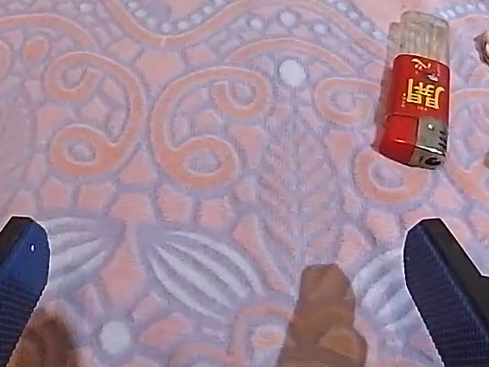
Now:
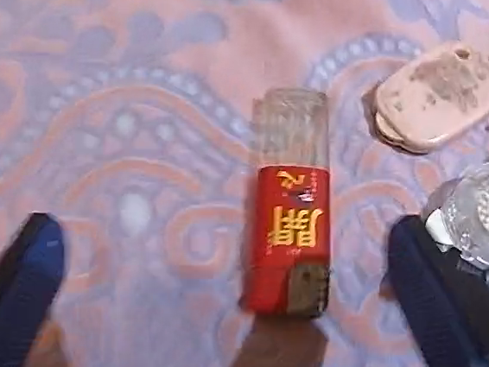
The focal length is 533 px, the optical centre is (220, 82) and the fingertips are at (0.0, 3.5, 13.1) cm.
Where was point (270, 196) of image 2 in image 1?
[405, 72]
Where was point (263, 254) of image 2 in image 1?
[398, 106]
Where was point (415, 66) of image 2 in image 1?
out of view
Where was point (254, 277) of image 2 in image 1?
[389, 122]
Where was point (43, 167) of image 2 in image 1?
[216, 33]
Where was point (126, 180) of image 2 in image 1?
[286, 52]
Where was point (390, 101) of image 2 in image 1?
out of view
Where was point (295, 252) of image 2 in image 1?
[423, 109]
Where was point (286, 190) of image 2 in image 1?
[417, 70]
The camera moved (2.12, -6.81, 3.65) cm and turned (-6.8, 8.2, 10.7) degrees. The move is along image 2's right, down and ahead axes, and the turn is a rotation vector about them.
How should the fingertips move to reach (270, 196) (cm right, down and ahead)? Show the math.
Match in image 1: (405, 72)
Lens distortion: small
Without the rotation = (405, 72) rotated by (6.8, -8.2, -10.7) degrees = (314, -16)
Shift in y = -16 - 196 = -212 px
Pixels from centre = -16 - 82 = -98 px
Depth = (focal length * move down - pixels from centre * move ahead) / shift = (533 * (-6.81) - (-98) * 3.65) / (-212) = (-3629.73 - (-357.7)) / (-212) = -3272.03 / (-212) = 15.4 cm
Right of the camera = (x - centre x) * depth / focal length = (270 - 220) * 15.4 / 533 = 1.4 cm
Down from the camera = (y - centre y) * depth / focal length = (196 - 82) * 15.4 / 533 = 3.3 cm
From the fingertips = (right, down, depth) - fingertips = (1.4, 3.3, 15.4) - (0.0, 3.5, 13.1) = (1.4, -0.2, 2.3) cm
Between the fingers? no
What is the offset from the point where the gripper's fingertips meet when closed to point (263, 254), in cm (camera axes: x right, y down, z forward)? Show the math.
Match in image 1: (398, 106)
Lens distortion: small
Without the rotation = (398, 106) rotated by (6.8, -8.2, -10.7) degrees = (313, 18)
Shift in y = 18 - 254 = -236 px
Pixels from centre = 18 - 82 = -64 px
Depth = (focal length * move down - pixels from centre * move ahead) / shift = (533 * (-6.81) - (-64) * 3.65) / (-236) = (-3629.73 - (-233.6)) / (-236) = -3396.13 / (-236) = 14.4 cm
Right of the camera ~ 1.2 cm
Down from the camera ~ 4.9 cm
From the fingertips = (right, down, depth) - fingertips = (1.2, 4.9, 14.4) - (0.0, 3.5, 13.1) = (1.2, 1.4, 1.3) cm
Between the fingers? maybe
